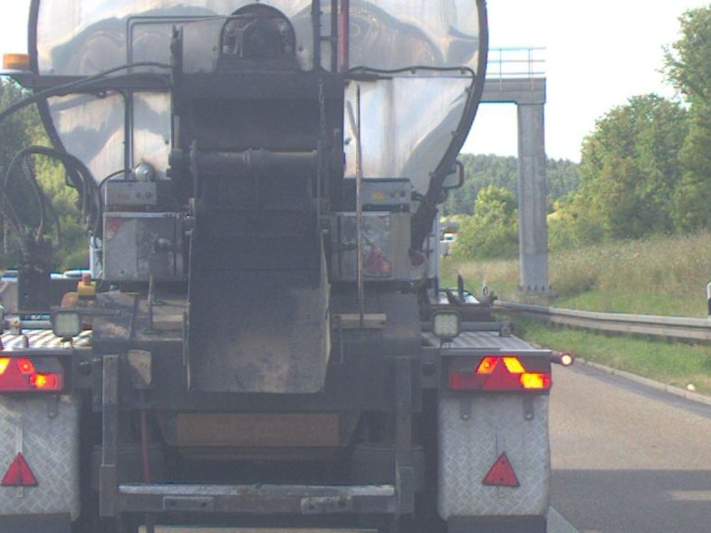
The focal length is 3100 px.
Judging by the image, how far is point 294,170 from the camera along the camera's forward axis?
1298 cm

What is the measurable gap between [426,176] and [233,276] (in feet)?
3.16

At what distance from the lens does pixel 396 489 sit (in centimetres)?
1274

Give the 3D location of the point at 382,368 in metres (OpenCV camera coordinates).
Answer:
(0.11, 0.41, 12.56)

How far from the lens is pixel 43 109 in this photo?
1290 centimetres

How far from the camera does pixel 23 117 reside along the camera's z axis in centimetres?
1273

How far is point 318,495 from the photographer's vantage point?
13.0 meters

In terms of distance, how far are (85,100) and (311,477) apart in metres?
2.24

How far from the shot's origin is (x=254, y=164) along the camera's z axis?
1300 centimetres

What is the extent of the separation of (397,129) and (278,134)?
1.67 feet

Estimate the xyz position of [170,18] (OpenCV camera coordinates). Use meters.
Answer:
(-0.79, -1.05, 13.24)

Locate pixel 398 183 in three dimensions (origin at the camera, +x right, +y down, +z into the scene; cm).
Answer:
(18, -35, 1328)

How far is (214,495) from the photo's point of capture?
1272cm

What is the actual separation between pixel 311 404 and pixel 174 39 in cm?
175

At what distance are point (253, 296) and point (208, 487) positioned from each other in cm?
173

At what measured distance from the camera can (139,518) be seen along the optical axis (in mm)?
12480

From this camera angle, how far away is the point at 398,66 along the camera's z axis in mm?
13271

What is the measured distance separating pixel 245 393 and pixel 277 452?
0.29m
